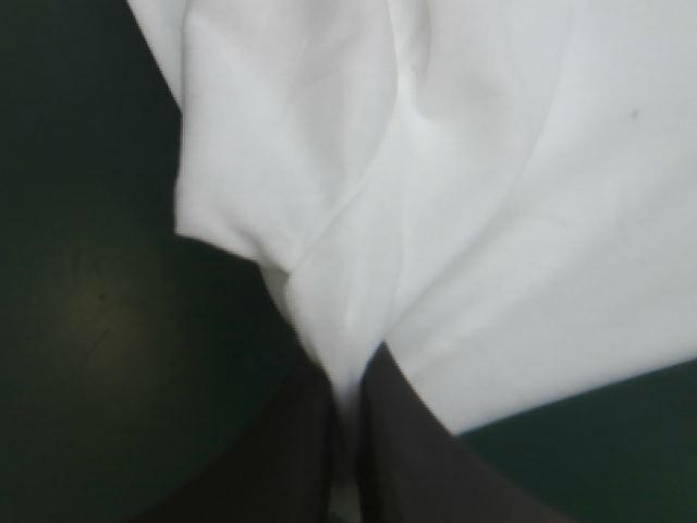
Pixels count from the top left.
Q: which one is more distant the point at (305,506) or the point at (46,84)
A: the point at (46,84)
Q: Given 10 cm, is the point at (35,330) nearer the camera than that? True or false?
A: false
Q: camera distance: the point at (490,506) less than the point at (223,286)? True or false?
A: true
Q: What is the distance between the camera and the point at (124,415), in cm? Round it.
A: 21 cm
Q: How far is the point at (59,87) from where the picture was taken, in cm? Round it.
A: 20 cm
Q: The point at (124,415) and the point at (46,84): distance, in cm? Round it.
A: 13 cm
